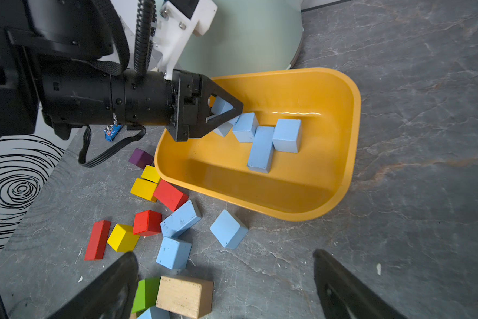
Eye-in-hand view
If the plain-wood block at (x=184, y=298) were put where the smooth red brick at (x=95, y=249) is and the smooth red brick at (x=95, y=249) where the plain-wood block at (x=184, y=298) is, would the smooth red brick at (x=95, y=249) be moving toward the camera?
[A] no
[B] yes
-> B
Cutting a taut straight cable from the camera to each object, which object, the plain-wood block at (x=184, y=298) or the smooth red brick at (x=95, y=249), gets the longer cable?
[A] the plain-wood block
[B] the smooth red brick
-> B
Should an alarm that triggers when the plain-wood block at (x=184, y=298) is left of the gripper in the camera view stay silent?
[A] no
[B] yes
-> A
